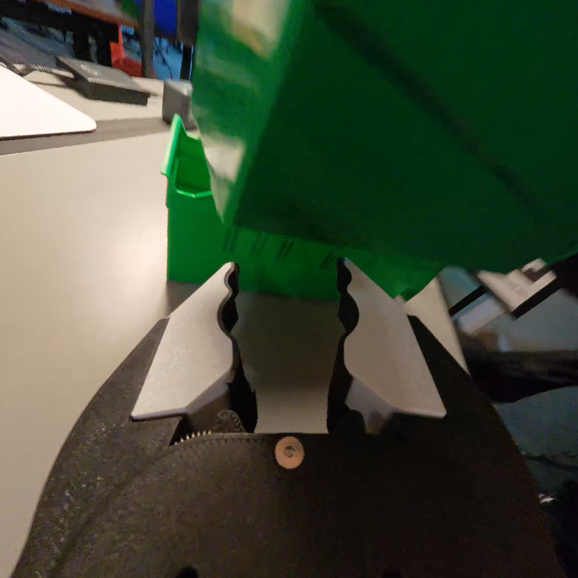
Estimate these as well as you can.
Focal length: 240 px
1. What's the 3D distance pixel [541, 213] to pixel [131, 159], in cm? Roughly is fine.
40cm
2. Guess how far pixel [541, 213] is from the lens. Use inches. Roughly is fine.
5in
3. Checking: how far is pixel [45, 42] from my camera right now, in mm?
2229mm
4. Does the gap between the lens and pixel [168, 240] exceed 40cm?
no
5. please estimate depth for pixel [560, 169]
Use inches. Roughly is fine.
4in
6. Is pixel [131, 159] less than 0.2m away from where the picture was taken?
no
